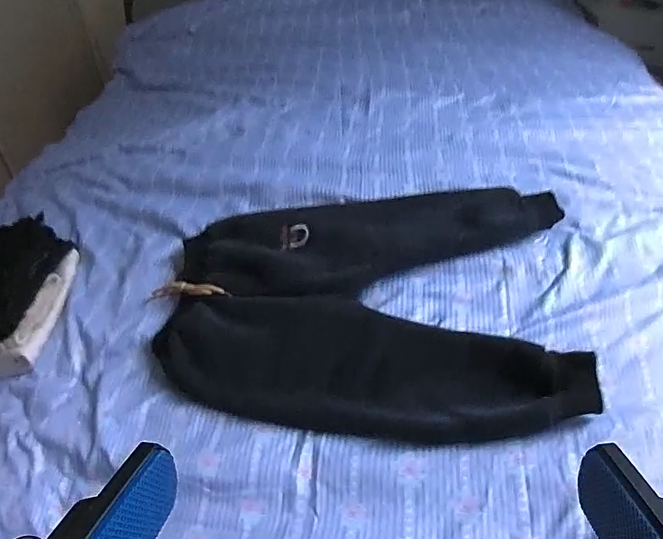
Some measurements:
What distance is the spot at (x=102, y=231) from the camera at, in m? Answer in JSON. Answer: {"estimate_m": 0.774}
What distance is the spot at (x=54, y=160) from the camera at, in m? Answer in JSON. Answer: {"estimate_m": 1.060}
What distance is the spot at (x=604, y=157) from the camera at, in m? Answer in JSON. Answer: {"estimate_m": 0.707}
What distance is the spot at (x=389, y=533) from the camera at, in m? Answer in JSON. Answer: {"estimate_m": 0.376}
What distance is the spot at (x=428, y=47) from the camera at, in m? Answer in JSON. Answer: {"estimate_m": 1.133}
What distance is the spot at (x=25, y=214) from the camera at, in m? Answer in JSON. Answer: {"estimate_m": 0.908}
